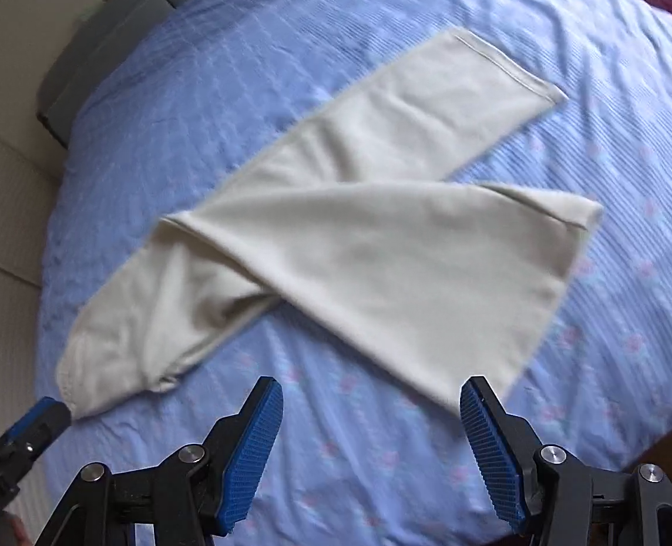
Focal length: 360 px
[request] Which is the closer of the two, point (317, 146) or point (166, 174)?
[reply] point (317, 146)
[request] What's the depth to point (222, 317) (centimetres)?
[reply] 43.3 cm
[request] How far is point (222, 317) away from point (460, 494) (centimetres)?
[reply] 33.3 cm
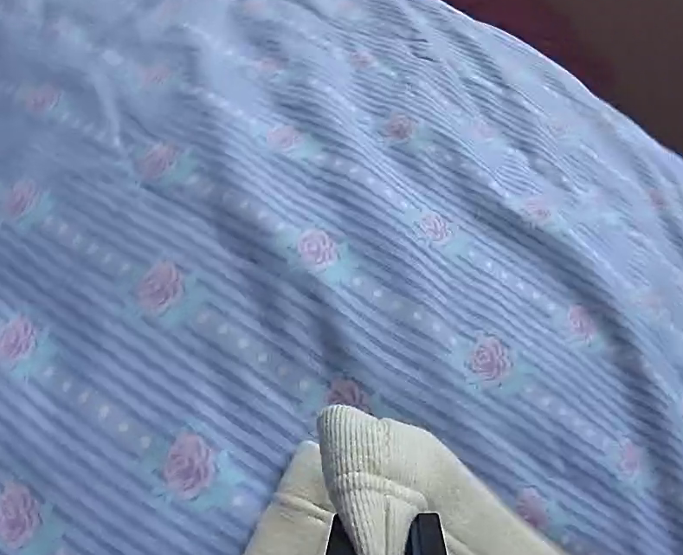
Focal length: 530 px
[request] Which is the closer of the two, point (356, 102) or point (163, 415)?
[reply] point (163, 415)
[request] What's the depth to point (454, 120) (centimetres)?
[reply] 28.1 cm
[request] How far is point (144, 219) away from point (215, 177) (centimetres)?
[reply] 3.5 cm
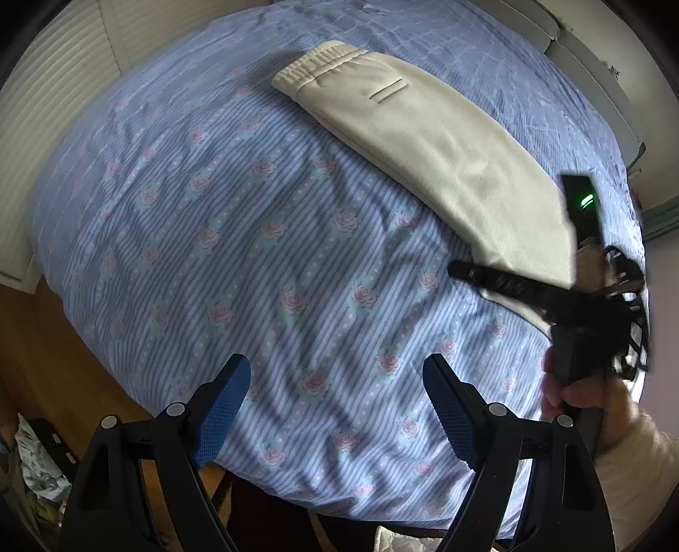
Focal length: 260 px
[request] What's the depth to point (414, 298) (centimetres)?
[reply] 24.1 cm
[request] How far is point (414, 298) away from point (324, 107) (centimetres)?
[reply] 22.1 cm
